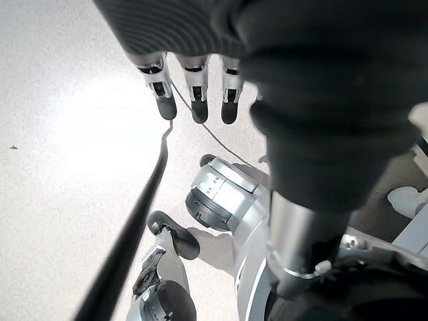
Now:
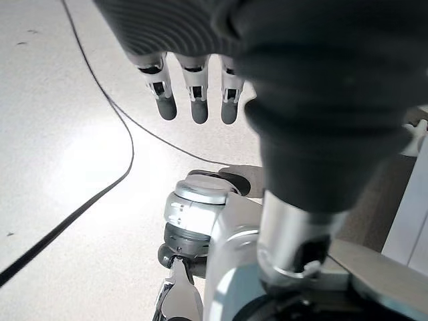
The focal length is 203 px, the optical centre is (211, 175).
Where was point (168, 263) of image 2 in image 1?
[156, 229]
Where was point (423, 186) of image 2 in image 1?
[411, 246]
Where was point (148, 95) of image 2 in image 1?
hidden
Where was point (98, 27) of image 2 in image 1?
out of view
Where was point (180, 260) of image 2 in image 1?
[169, 231]
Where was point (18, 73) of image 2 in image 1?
out of view
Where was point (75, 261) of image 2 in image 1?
[67, 196]
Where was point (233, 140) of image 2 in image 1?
[256, 140]
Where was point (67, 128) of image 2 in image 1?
[107, 69]
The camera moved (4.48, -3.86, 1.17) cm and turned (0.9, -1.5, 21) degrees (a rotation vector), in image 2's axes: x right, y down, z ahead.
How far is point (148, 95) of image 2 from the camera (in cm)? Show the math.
Match in image 1: hidden, so can't triangulate
Depth ≈ 64.7 cm
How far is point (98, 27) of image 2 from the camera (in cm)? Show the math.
Match in image 1: out of view, so can't triangulate
Depth ≈ 64.5 cm
